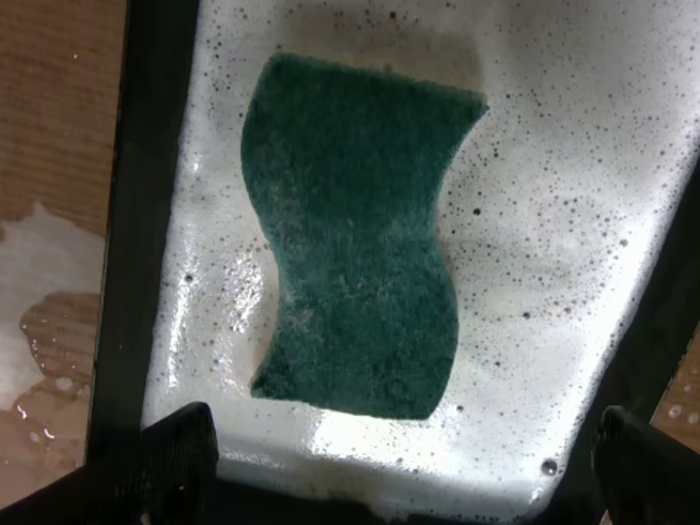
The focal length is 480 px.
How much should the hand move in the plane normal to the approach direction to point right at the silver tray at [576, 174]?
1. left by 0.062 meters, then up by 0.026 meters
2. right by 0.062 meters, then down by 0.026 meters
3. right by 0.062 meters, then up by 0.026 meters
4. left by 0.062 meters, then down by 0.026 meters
3. right by 0.062 meters, then up by 0.026 meters

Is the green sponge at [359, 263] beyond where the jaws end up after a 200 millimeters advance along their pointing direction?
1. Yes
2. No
2. No

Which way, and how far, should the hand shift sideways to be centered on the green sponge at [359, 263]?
Left by 0.016 meters.

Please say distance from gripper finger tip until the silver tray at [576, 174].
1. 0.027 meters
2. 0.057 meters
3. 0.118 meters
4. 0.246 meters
3. 0.118 meters

